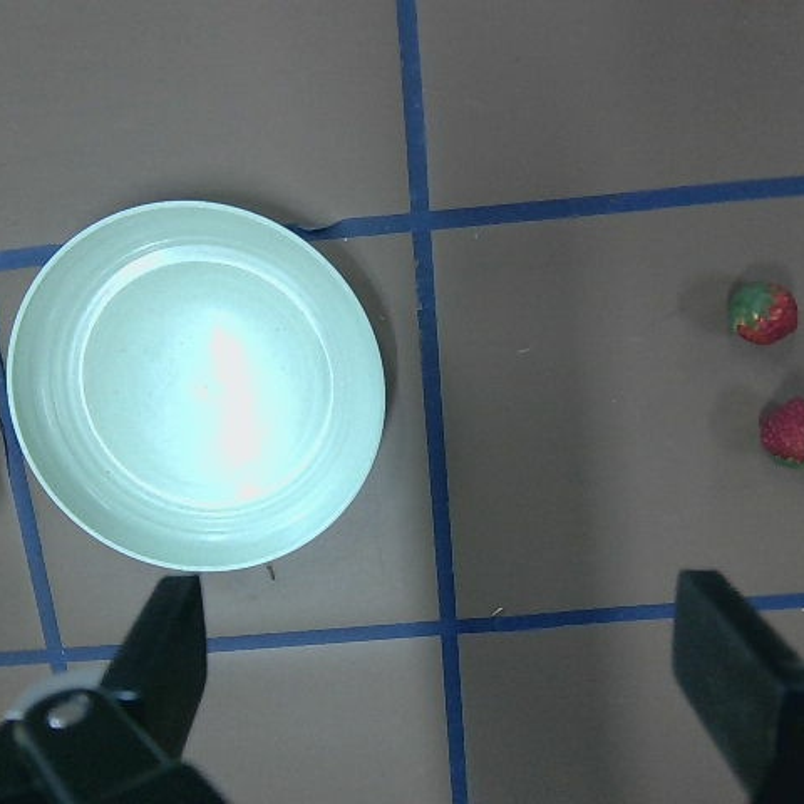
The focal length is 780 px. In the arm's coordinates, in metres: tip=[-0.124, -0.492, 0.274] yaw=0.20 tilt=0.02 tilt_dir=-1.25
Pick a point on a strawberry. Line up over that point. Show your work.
Strawberry: at (761, 305)
Going straight down, the gripper lands at: (413, 359)
Gap right in the image ≈ 0.177 m
Gap up in the image ≈ 0.027 m
Image right, in the arm's axes = (cos(yaw), sin(yaw)) = (cos(0.20), sin(0.20)) = (0.980, 0.199)
Image up, in the arm's axes = (-sin(yaw), cos(yaw)) = (-0.199, 0.980)
Move = gap right · image right + gap up · image up = 0.177 · (0.980, 0.199) + 0.027 · (-0.199, 0.980) = (0.168, 0.062) m
Goal = tip + move = (-0.124, -0.492) + (0.168, 0.062) = (0.044, -0.430) m
Length of the move = √(0.168² + 0.062²) = 0.179 m
Already lined up (within 0.02 m)? 0.179 ≥ 0.02, so no
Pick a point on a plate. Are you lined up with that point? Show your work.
Plate: at (195, 369)
Going straight down, the gripper lands at: (413, 359)
Gap right in the image ≈ -0.118 m
Gap up in the image ≈ -0.003 m
Image right, in the arm's axes = (cos(yaw), sin(yaw)) = (cos(0.20), sin(0.20)) = (0.980, 0.199)
Image up, in the arm's axes = (-sin(yaw), cos(yaw)) = (-0.199, 0.980)
Move = gap right · image right + gap up · image up = -0.118 · (0.980, 0.199) + (-0.003) · (-0.199, 0.980) = (-0.115, -0.026) m
Goal = tip + move = (-0.124, -0.492) + (-0.115, -0.026) = (-0.239, -0.518) m
Length of the move = √((-0.115)² + (-0.026)²) = 0.118 m
Lined up (within 0.02 m)? 0.118 ≥ 0.02, so no
